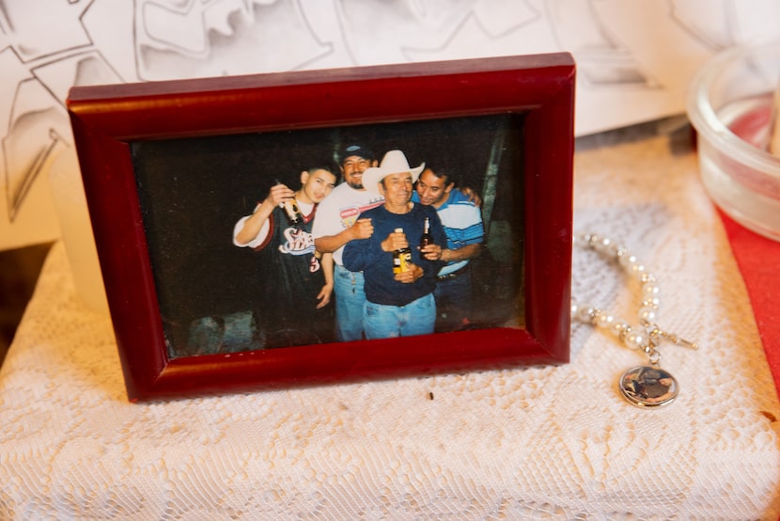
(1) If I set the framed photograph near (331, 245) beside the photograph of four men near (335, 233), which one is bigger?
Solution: The framed photograph.
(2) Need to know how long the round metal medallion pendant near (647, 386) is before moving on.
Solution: Roughly 24 millimetres.
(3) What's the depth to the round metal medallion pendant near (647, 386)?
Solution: Roughly 536 millimetres.
